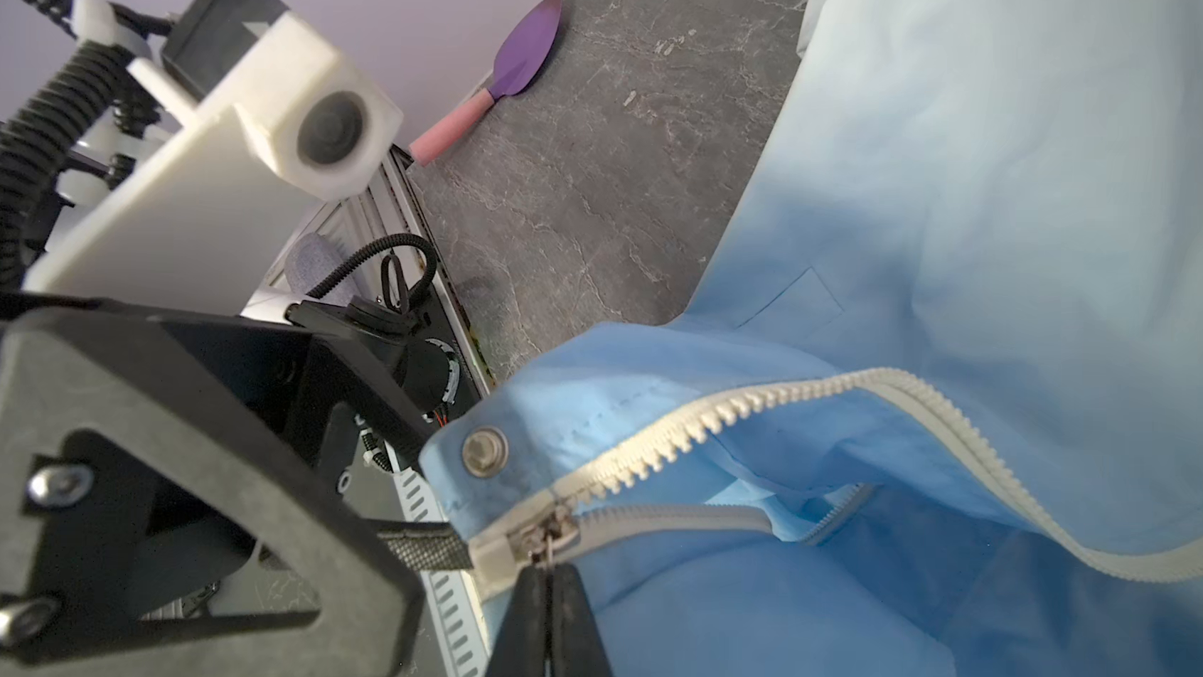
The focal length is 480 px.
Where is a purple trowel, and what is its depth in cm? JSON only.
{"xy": [530, 40], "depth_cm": 48.5}
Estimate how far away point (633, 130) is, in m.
0.407
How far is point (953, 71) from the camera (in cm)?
21.2
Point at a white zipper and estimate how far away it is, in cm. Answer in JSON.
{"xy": [539, 518], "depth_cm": 9.8}
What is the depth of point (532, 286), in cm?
42.2
